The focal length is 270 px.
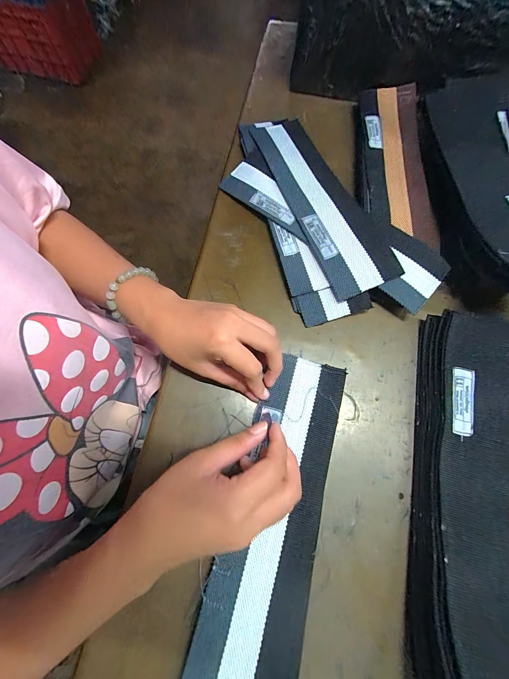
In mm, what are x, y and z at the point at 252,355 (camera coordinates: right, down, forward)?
(-1, 13, 226)

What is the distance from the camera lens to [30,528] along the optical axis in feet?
0.653

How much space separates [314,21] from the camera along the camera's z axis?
0.369 metres

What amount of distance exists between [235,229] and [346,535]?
0.337 meters

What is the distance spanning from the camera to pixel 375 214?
31.0 cm

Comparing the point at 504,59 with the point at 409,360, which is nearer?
the point at 409,360

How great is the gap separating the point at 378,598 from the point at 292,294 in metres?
0.278

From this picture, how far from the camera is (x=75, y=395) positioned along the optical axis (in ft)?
0.740

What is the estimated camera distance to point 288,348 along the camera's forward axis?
0.285m

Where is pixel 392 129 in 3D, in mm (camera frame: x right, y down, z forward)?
(185, -282, 348)

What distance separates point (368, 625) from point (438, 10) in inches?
24.70

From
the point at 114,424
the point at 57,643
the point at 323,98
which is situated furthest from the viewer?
the point at 323,98

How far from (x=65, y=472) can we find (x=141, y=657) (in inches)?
5.93

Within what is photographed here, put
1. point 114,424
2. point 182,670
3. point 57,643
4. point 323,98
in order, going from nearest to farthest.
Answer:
point 57,643 < point 182,670 < point 114,424 < point 323,98

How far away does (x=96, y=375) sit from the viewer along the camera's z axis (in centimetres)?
24.5

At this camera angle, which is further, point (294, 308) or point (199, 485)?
point (294, 308)

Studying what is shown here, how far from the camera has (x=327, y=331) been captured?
11.42 inches

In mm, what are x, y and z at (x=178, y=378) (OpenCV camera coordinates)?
(-77, 39, 271)

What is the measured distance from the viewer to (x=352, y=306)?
0.939 ft

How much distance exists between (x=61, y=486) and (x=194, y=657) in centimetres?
16.7

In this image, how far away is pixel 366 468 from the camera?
0.253m

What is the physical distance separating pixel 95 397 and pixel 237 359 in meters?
0.151

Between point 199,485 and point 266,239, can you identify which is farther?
point 266,239
